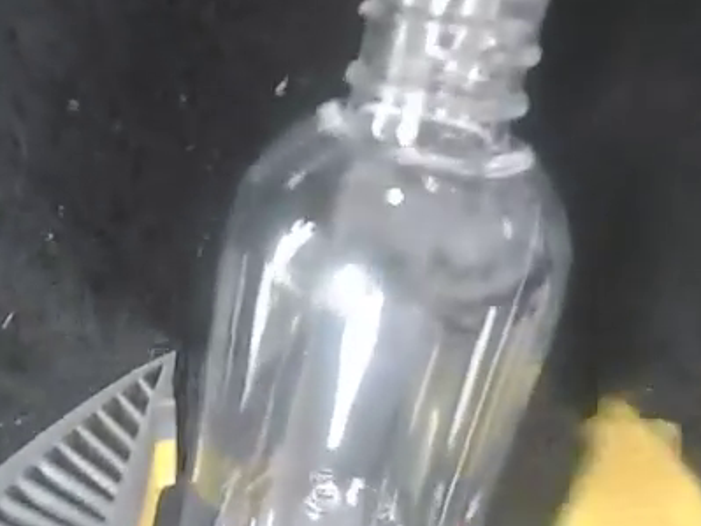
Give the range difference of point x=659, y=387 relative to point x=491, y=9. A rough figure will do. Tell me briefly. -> About 30 millimeters.
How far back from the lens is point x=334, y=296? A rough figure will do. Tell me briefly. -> About 102 millimeters from the camera.
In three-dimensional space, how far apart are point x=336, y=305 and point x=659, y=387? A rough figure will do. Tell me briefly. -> 63 millimeters or so.
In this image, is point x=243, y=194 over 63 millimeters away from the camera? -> Yes
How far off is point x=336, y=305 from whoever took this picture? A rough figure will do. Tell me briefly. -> Roughly 102 millimeters from the viewpoint.
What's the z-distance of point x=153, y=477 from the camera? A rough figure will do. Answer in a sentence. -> The depth is 106 millimeters.
